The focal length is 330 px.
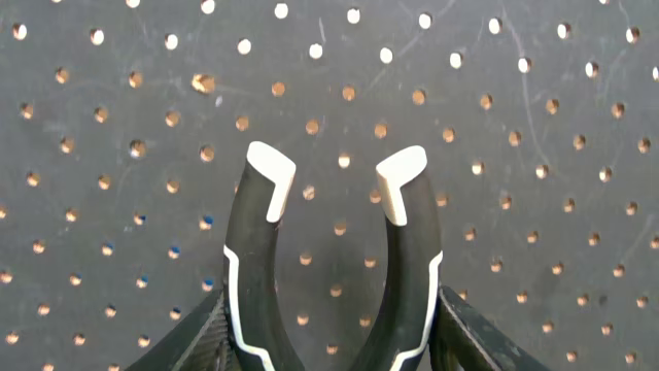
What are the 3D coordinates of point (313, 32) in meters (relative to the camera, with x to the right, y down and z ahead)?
(-0.003, -0.056, 0.121)

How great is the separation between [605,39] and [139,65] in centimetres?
17.3

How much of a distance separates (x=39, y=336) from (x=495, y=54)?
0.214 metres

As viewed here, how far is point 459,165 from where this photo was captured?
13.0 centimetres

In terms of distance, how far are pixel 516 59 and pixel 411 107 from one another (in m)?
0.043

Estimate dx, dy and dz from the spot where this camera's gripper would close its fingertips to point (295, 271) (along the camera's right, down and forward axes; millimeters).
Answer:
(-11, -1, 39)

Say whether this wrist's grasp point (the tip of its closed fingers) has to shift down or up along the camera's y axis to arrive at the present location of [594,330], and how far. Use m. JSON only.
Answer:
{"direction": "down", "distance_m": 0.026}

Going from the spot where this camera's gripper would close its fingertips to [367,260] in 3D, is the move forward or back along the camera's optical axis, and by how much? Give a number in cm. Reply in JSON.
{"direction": "forward", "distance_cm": 3.9}

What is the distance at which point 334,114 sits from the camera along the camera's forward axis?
0.126 m

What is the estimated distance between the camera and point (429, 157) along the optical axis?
0.424ft

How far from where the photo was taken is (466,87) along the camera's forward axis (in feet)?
0.411

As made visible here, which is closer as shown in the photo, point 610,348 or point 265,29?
point 265,29

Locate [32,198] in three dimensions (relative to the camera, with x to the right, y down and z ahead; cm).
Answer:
(-11.2, 0.5, 12.8)

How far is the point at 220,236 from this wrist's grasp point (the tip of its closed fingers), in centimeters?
5.6

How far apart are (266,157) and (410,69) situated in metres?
0.072

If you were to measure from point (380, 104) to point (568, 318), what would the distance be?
12.2 cm

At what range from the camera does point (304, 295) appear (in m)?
0.137

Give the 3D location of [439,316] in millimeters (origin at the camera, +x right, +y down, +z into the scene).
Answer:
(28, 31, 80)

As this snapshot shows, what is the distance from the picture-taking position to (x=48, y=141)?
124 millimetres

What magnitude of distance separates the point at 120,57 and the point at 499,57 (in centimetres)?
13.9

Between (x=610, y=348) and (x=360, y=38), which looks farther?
(x=610, y=348)

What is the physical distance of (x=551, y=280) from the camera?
0.139 m

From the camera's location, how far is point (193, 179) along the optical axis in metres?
0.128

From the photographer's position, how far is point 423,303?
82 mm
